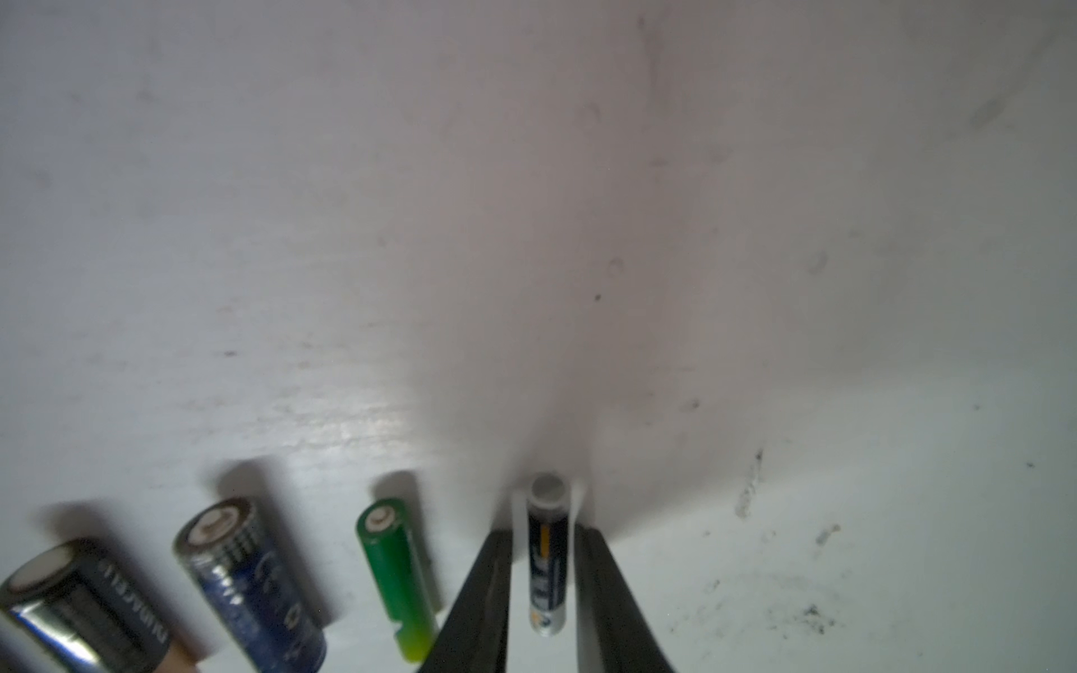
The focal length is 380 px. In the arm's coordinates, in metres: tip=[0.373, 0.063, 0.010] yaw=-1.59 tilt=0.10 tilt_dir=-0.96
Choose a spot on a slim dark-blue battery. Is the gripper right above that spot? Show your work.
Slim dark-blue battery: pixel (546, 559)
Spot straight below the gripper: (539, 549)
Error right in the image ≈ 0.001 m
Error up in the image ≈ 0.007 m (measured in the arm's xy plane; from this camera angle, the point appears below the landing spot)
Image right, in the arm's axes = (cos(yaw), sin(yaw)) = (cos(-1.59), sin(-1.59)) = (-0.019, -1.000)
Image up, in the arm's axes = (-sin(yaw), cos(yaw)) = (1.000, -0.019)
Move = error right · image right + error up · image up = 0.001 · (-0.019, -1.000) + 0.007 · (1.000, -0.019) = (0.007, -0.001) m
Goal = tip + move = (0.373, 0.063) + (0.007, -0.001) = (0.380, 0.062) m
Distance to move = √(0.007² + (-0.001)²) = 0.007 m
Lined up (within 0.02 m)? 0.007 < 0.02, so yes
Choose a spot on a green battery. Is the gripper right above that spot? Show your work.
Green battery: pixel (398, 582)
Spot straight below the gripper: (539, 549)
Error right in the image ≈ -0.031 m
Error up in the image ≈ 0.004 m
Image right, in the arm's axes = (cos(yaw), sin(yaw)) = (cos(-1.59), sin(-1.59)) = (-0.019, -1.000)
Image up, in the arm's axes = (-sin(yaw), cos(yaw)) = (1.000, -0.019)
Move = error right · image right + error up · image up = -0.031 · (-0.019, -1.000) + 0.004 · (1.000, -0.019) = (0.005, 0.031) m
Goal = tip + move = (0.373, 0.063) + (0.005, 0.031) = (0.378, 0.094) m
Distance to move = √(0.005² + 0.031²) = 0.031 m
Lined up (within 0.02 m)? 0.031 ≥ 0.02, so no
